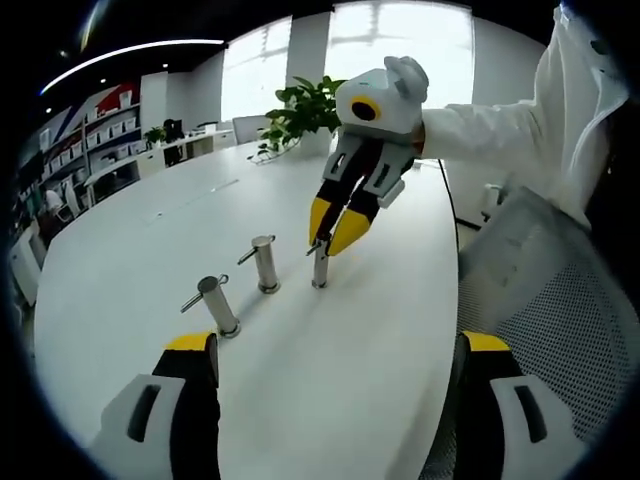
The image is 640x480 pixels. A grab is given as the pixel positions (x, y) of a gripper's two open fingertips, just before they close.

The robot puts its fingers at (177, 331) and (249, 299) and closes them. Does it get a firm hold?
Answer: Yes

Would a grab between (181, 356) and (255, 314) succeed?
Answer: No

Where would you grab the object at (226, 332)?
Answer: [[199, 307], [236, 314]]

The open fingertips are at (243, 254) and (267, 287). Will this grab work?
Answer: Yes

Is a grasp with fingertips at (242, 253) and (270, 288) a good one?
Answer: Yes

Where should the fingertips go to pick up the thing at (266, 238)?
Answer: [[230, 276], [286, 263]]

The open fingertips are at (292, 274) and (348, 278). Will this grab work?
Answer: Yes

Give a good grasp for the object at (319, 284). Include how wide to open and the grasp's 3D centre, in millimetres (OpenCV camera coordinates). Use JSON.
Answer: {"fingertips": [[300, 271], [341, 281]], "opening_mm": 47, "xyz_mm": [-15, 35, 228]}

